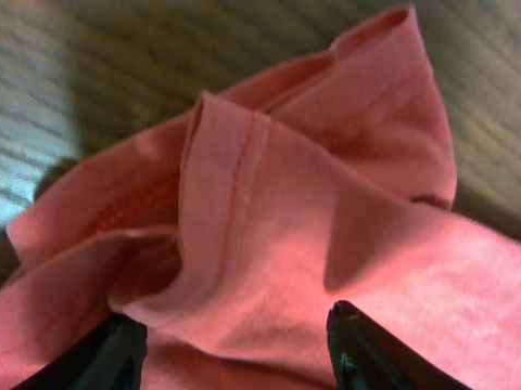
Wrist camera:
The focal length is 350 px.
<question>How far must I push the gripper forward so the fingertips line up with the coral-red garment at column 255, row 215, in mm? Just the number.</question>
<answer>8</answer>
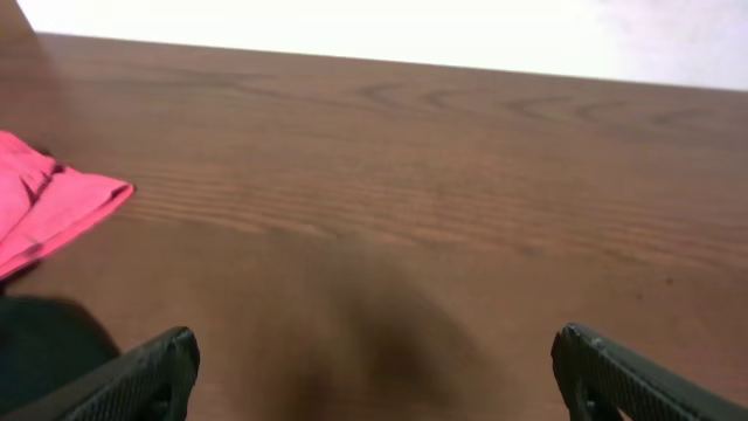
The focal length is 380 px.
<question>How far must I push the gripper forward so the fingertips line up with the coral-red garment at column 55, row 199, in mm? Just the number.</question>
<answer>231</answer>
